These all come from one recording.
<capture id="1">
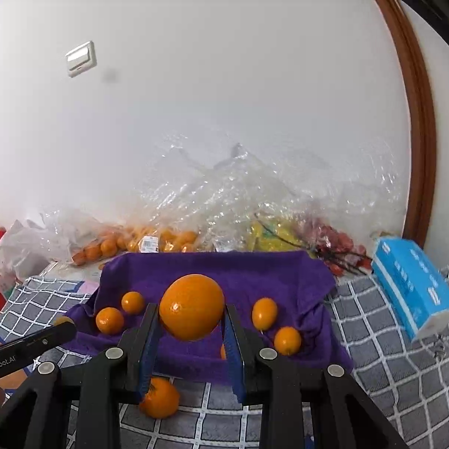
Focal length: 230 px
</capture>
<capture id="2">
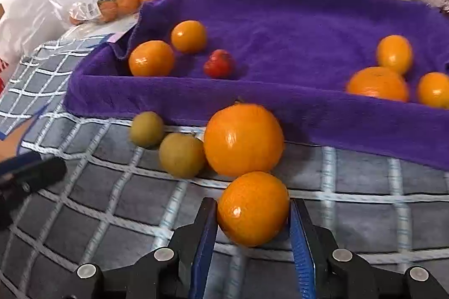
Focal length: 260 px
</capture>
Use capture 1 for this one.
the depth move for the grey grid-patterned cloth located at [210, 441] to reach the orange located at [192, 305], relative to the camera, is closer
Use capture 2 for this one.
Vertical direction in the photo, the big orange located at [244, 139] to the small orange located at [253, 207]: down.
